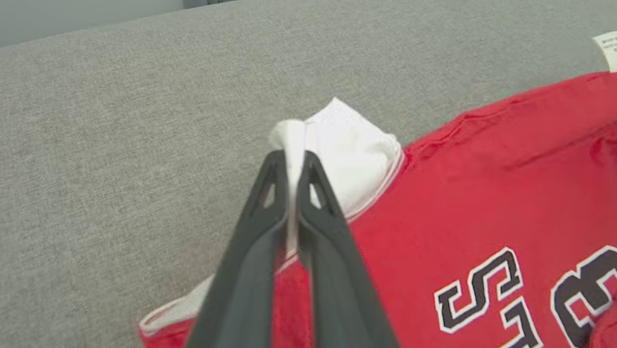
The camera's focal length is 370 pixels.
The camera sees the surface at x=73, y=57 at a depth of 9.5 in.
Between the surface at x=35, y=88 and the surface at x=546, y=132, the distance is 13.9 in.
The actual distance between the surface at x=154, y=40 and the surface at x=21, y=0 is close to 13.2 in.
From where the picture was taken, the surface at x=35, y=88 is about 8.7 in away.
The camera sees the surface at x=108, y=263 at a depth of 7.1 in.
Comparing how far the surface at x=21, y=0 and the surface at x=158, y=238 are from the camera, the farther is the surface at x=21, y=0.
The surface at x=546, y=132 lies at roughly 10.5 in from the camera.
